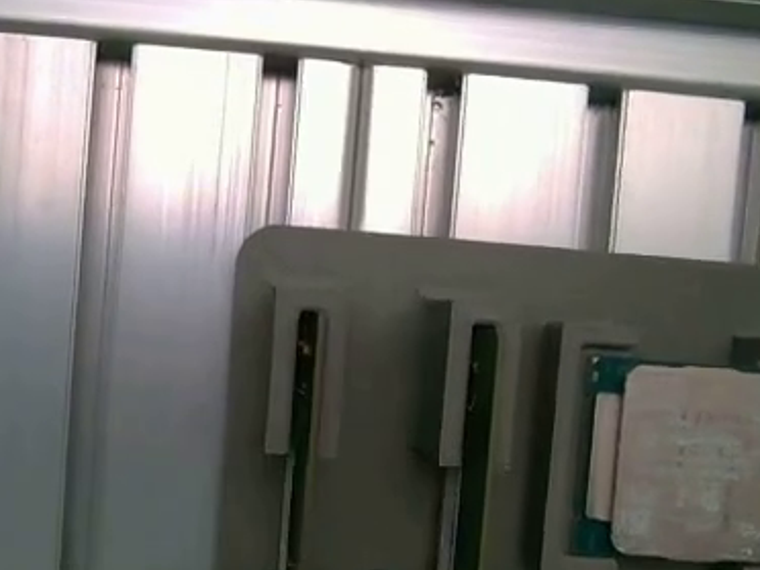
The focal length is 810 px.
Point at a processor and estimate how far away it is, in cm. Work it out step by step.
Pixel: (699, 464)
Edge pixels: (686, 557), (699, 366)
Apparent size = √((699 − 686)² + (557 − 366)²) = 191 px
Real size ≈ 4.3 cm
Depth = focal length × real size ÷ apparent size = 810 × 4.3 ÷ 191 = 18.2 cm
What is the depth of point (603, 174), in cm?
19.7
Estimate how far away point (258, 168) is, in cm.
19.6
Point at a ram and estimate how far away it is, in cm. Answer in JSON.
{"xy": [287, 460], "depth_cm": 18.7}
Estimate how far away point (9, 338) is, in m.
0.194
